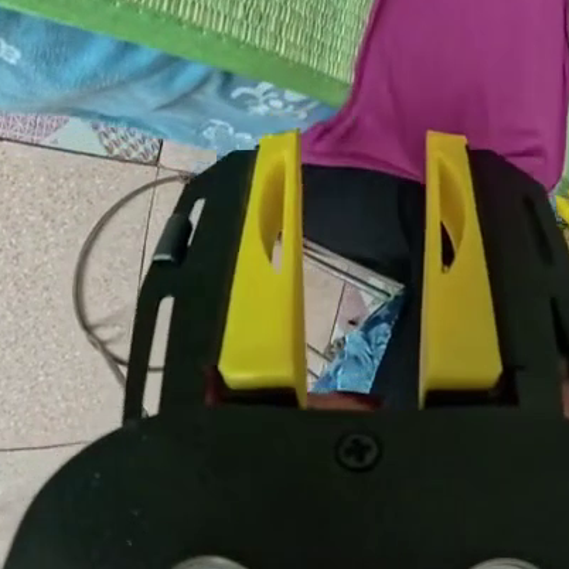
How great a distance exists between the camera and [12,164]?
23.96 inches

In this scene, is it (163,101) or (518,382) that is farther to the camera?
(163,101)

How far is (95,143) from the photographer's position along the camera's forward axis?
2.240 feet

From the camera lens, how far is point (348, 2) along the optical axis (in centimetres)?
18.8

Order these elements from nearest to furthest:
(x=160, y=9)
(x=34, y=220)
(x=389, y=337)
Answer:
(x=160, y=9)
(x=389, y=337)
(x=34, y=220)

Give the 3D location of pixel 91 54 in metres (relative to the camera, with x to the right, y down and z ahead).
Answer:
(-0.094, -0.096, 0.153)

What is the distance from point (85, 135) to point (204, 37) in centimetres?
62.7

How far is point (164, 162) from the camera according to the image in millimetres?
784

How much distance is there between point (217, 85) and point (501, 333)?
0.638 feet

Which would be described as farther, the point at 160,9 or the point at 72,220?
the point at 72,220

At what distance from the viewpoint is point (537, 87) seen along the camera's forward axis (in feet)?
1.43

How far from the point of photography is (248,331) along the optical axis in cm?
7.8

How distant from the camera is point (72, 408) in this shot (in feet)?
2.96

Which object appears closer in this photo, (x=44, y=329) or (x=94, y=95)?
(x=94, y=95)

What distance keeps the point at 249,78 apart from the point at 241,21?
2.9 cm

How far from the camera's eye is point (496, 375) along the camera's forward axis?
0.07m

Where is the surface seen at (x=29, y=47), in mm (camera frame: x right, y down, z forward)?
(-120, -92, 139)

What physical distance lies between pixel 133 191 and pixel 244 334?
77.8 cm

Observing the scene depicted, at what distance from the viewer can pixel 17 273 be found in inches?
27.61

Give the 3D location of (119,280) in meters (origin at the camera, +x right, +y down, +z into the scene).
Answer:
(-0.350, 0.008, 0.843)

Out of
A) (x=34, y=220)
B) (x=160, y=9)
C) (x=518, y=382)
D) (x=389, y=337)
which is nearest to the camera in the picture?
(x=518, y=382)

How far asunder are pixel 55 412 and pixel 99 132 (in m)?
0.64

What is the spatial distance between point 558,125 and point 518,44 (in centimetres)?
23.5
